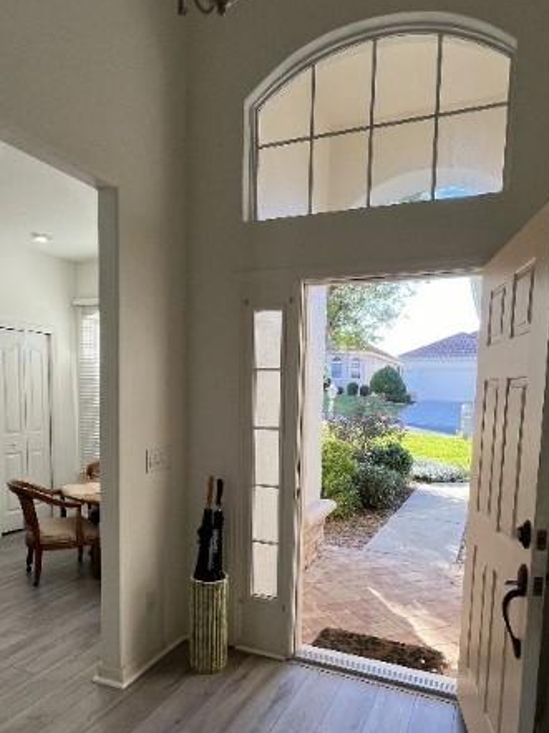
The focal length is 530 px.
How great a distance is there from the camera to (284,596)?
2.70 m

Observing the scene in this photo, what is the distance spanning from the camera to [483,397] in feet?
7.68

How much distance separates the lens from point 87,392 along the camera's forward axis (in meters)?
6.05

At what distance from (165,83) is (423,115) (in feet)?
4.12

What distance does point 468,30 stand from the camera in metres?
2.58

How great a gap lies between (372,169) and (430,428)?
9.29 meters

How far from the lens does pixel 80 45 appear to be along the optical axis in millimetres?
2327

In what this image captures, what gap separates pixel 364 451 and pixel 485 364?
5317mm

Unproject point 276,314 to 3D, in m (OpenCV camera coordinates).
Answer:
(0.01, -0.24, 2.80)

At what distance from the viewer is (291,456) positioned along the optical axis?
271cm

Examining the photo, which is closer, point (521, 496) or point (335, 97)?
point (521, 496)

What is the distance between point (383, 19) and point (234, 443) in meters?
2.08

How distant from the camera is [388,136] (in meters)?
2.73

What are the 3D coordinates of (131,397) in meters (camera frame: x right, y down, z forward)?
(-0.68, 0.17, 2.54)

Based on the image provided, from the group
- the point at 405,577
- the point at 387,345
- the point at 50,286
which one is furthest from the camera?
the point at 387,345

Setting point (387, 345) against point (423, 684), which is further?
point (387, 345)

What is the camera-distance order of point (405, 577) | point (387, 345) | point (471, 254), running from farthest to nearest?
point (387, 345)
point (405, 577)
point (471, 254)

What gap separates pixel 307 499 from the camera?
4.94 m

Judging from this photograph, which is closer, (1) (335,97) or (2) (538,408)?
(2) (538,408)

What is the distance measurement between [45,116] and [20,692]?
2508 millimetres

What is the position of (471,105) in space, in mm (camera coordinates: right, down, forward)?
(873, -1123, 2585)

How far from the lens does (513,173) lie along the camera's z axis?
2348 mm

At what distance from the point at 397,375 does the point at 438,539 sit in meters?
4.15
